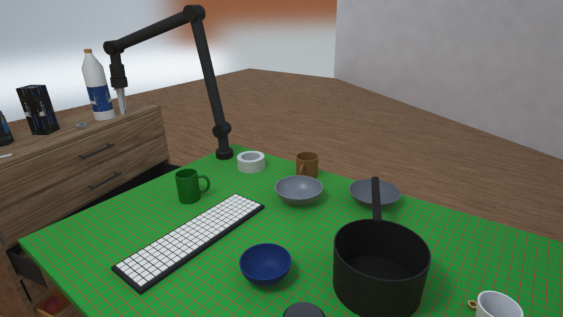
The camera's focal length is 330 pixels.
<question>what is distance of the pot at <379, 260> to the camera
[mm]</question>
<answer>824</answer>
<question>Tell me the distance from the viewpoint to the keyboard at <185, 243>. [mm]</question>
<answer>880</answer>
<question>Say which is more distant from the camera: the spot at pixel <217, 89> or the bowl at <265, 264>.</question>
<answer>spot at pixel <217, 89></answer>
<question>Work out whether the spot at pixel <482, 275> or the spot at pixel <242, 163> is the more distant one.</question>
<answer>spot at pixel <242, 163></answer>
